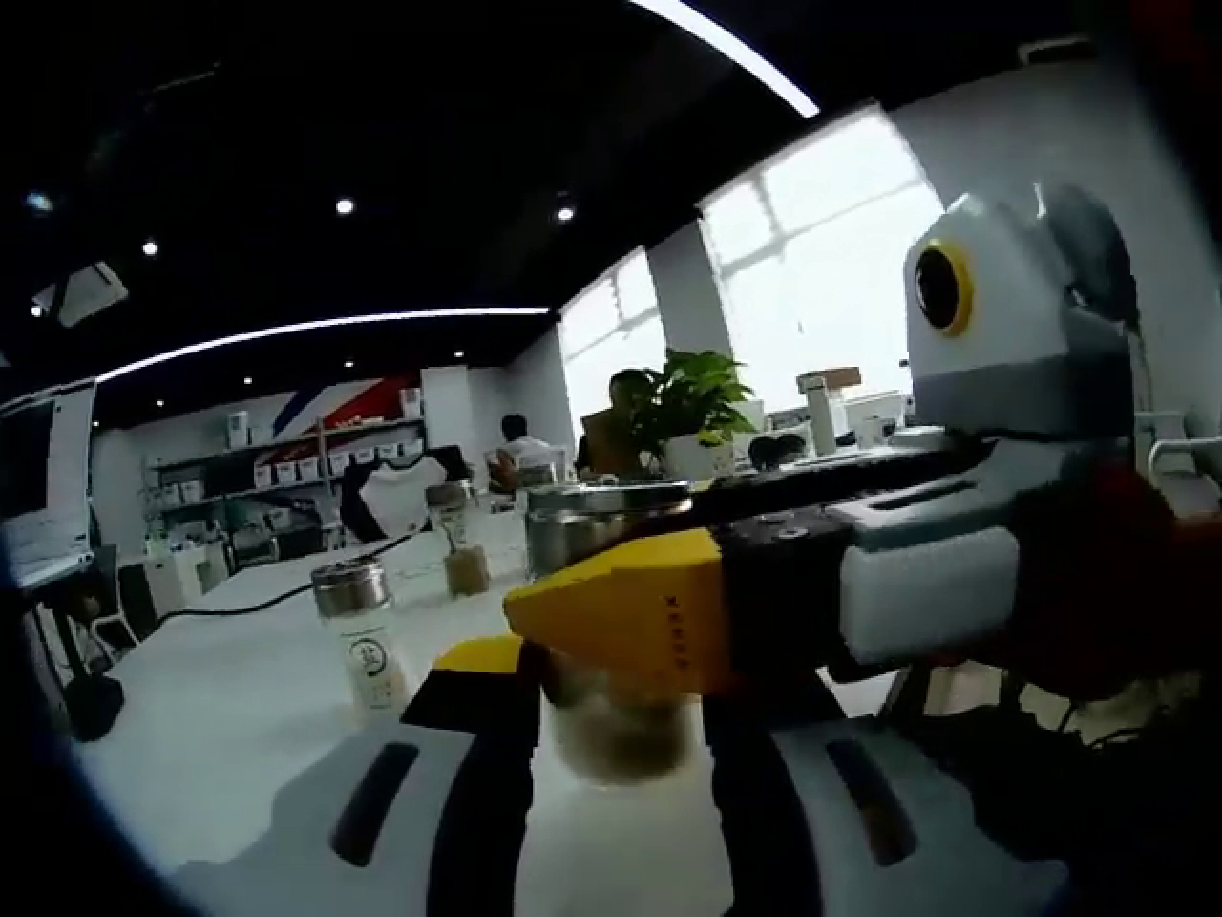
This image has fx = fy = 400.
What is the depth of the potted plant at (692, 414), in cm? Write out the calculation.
Physical size: about 28.9 cm
Edges: (635, 412), (744, 417)
Apparent size = sqrt((744 - 635)^2 + (417 - 412)^2) = 109 px
Distance from the camera = focal length * physical size / apparent size = 400 * 28.9 / 109 = 106.1 cm
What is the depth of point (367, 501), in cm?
110.1
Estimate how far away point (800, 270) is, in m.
2.202
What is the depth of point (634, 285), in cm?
345.9
